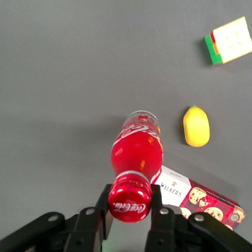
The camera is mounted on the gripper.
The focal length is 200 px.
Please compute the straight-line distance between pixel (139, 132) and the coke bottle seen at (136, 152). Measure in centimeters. About 2.7 centimetres.
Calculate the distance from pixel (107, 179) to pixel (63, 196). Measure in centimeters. About 11.6 centimetres.
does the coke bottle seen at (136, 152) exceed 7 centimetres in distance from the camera Yes.
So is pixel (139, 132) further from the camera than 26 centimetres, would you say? No.
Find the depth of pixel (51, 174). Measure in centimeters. About 48.5 centimetres.
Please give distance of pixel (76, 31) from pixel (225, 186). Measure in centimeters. About 46.9 centimetres.
